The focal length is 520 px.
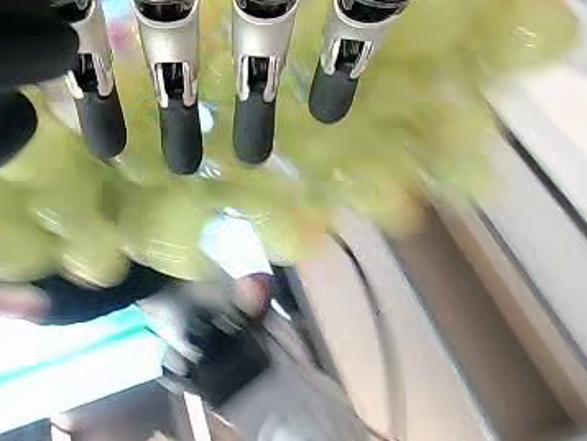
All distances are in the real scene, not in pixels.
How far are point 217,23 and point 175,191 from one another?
6.5 cm

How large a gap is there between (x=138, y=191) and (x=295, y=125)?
0.072 m

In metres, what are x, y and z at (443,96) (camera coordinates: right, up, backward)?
(0.051, 0.042, -0.192)

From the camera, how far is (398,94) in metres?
0.190

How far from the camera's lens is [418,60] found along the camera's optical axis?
186 mm

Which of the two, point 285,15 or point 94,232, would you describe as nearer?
point 285,15

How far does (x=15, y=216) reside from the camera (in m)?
0.197

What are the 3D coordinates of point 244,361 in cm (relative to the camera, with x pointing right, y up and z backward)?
(-2.4, -7.0, -25.1)

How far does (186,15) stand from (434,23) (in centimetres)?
9.9

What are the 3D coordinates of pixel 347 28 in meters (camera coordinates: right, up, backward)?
(0.012, 0.045, -0.130)

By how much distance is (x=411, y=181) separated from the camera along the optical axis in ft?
0.663

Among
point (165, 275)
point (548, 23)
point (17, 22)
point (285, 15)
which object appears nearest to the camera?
point (17, 22)

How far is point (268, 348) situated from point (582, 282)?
4.697 ft

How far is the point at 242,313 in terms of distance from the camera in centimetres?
26.7

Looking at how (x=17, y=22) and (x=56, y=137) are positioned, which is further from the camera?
(x=56, y=137)

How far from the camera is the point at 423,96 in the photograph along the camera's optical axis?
191 mm

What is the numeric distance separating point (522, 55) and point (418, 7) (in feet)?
0.125

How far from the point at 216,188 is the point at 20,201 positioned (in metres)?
0.080

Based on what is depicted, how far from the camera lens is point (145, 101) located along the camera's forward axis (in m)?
0.188

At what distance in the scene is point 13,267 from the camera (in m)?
0.199

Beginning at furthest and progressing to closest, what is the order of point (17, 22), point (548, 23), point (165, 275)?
1. point (165, 275)
2. point (548, 23)
3. point (17, 22)

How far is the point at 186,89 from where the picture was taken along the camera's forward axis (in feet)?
0.439
